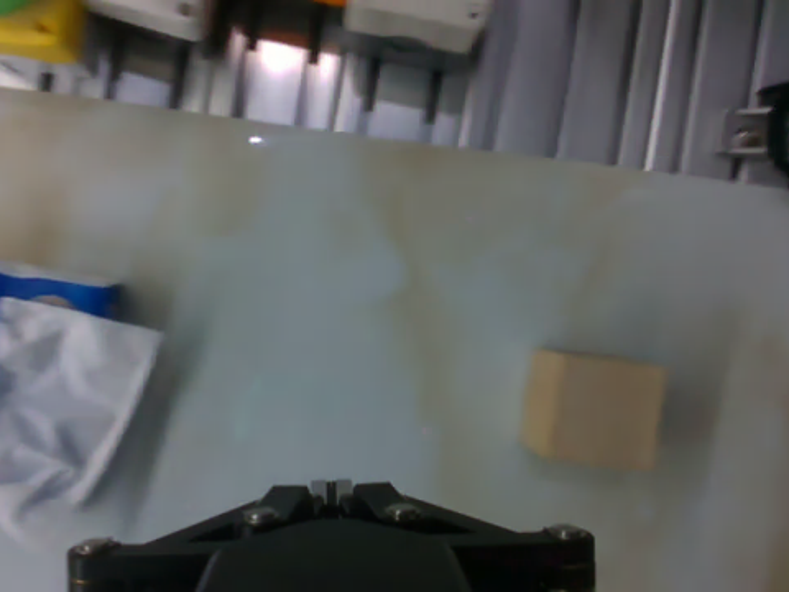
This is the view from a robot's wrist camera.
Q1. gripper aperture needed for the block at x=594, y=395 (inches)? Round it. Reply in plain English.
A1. Approximately 3 in.

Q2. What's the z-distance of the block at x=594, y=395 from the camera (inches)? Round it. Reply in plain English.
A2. Estimated at 16 in.

